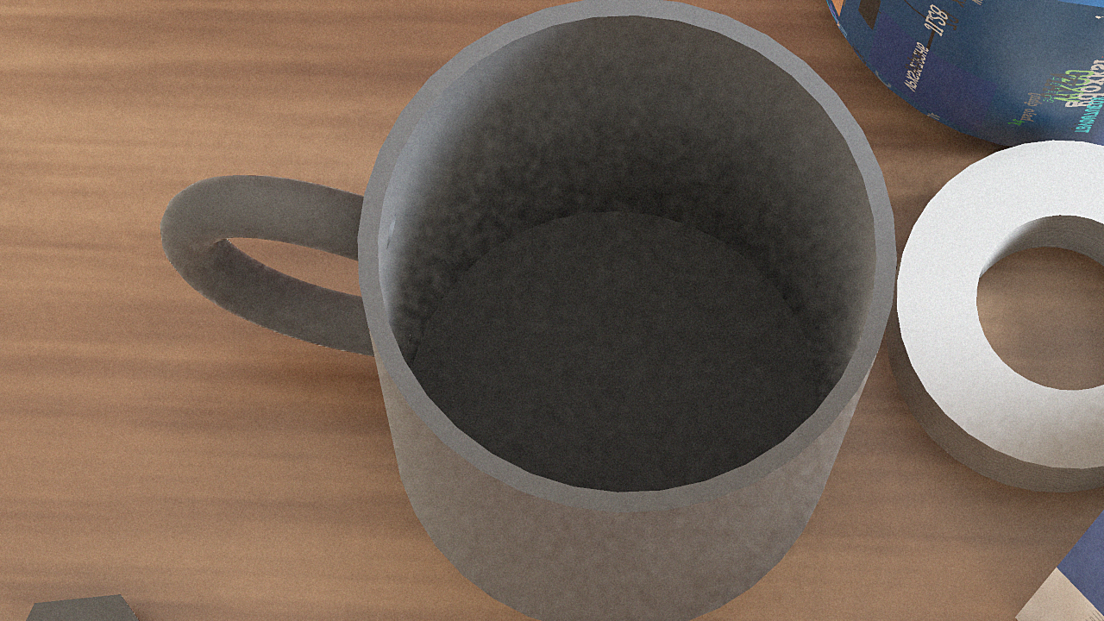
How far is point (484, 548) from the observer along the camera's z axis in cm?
49.7

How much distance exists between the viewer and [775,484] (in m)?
0.451

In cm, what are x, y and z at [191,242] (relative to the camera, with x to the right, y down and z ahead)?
(-5.7, -1.1, 48.1)

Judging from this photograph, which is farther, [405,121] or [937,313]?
[937,313]

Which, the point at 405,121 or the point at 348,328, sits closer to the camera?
the point at 405,121

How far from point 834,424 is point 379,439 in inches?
4.79

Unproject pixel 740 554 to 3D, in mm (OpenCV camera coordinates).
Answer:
(31, 40, 493)

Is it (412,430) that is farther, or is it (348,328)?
(348,328)

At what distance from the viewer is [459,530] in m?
0.499

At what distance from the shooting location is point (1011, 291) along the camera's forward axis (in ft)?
1.811

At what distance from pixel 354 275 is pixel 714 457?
74mm

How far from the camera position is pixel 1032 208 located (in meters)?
0.536

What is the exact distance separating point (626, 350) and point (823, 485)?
4.8 centimetres

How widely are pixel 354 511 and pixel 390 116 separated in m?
0.075

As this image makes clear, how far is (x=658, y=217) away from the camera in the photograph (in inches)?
21.72

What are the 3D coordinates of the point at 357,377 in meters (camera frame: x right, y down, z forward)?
(-0.035, 0.012, 0.548)

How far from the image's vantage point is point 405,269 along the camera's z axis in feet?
1.634

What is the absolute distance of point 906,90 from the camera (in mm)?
551

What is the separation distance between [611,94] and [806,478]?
71 millimetres

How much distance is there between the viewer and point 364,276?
0.448m

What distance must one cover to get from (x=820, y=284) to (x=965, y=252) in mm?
35
